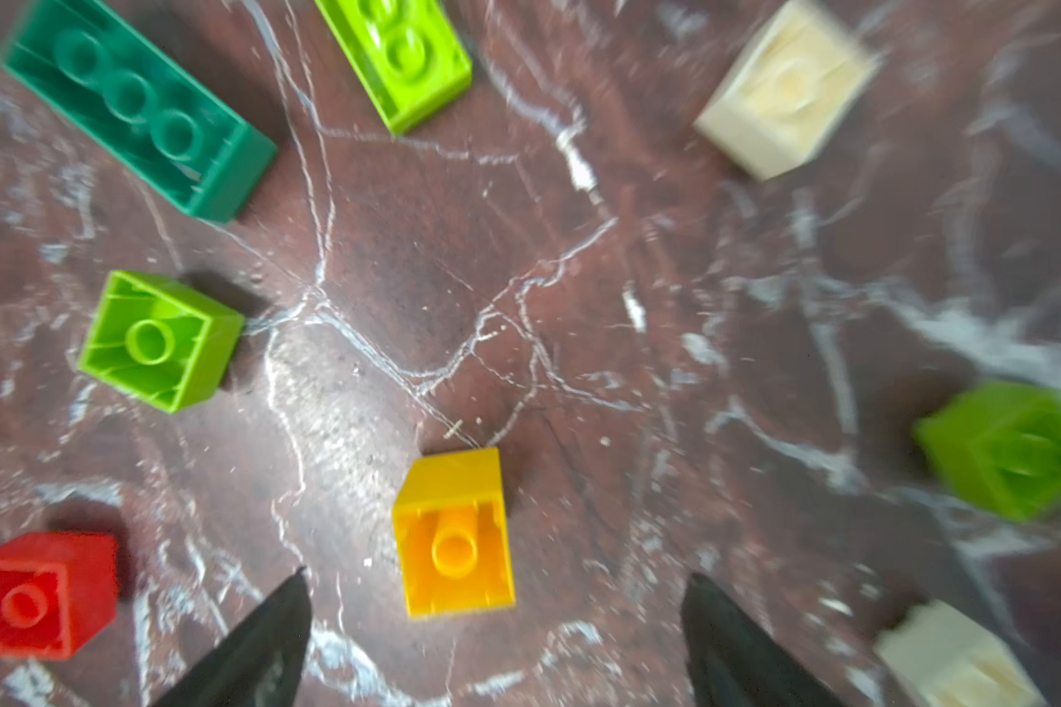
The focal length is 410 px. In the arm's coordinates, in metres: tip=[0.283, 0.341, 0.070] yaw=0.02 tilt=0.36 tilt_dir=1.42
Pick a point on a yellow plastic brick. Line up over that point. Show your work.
Yellow plastic brick: at (448, 507)
Going straight down, the gripper lands at: (490, 534)
Offset right in the picture ≈ -0.013 m
Offset up in the picture ≈ 0.007 m
Picture right, in the arm's axes = (cos(yaw), sin(yaw)) = (cos(0.02), sin(0.02)) = (1.000, 0.020)
Picture up, in the arm's axes = (-sin(yaw), cos(yaw)) = (-0.020, 1.000)
Move = offset right × picture right + offset up × picture up = -0.013 × (1.000, 0.020) + 0.007 × (-0.020, 1.000) = (-0.013, 0.007) m
Target = tip + move = (0.283, 0.341) + (-0.013, 0.007) = (0.270, 0.348) m
Length of the move = √((-0.013)² + 0.007²) = 0.015 m
Lined up to begin with (within 0.02 m)? 0.015 < 0.02, so yes
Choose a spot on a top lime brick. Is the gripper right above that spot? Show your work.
Top lime brick: at (395, 36)
Going straight down, the gripper lands at: (490, 534)
Offset right in the picture ≈ -0.029 m
Offset up in the picture ≈ 0.142 m
Picture right, in the arm's axes = (cos(yaw), sin(yaw)) = (cos(0.02), sin(0.02)) = (1.000, 0.020)
Picture up, in the arm's axes = (-sin(yaw), cos(yaw)) = (-0.020, 1.000)
Move = offset right × picture right + offset up × picture up = -0.029 × (1.000, 0.020) + 0.142 × (-0.020, 1.000) = (-0.032, 0.141) m
Target = tip + move = (0.283, 0.341) + (-0.032, 0.141) = (0.251, 0.482) m
Length of the move = √((-0.032)² + 0.141²) = 0.145 m
Lined up (within 0.02 m)? 0.145 ≥ 0.02, so no
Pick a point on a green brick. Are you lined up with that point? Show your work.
Green brick: at (163, 337)
Going straight down, the gripper lands at: (490, 534)
Offset right in the picture ≈ -0.106 m
Offset up in the picture ≈ 0.053 m
Picture right, in the arm's axes = (cos(yaw), sin(yaw)) = (cos(0.02), sin(0.02)) = (1.000, 0.020)
Picture up, in the arm's axes = (-sin(yaw), cos(yaw)) = (-0.020, 1.000)
Move = offset right × picture right + offset up × picture up = -0.106 × (1.000, 0.020) + 0.053 × (-0.020, 1.000) = (-0.107, 0.051) m
Target = tip + move = (0.283, 0.341) + (-0.107, 0.051) = (0.176, 0.392) m
Length of the move = √((-0.107)² + 0.051²) = 0.119 m
Lined up (within 0.02 m)? 0.119 ≥ 0.02, so no
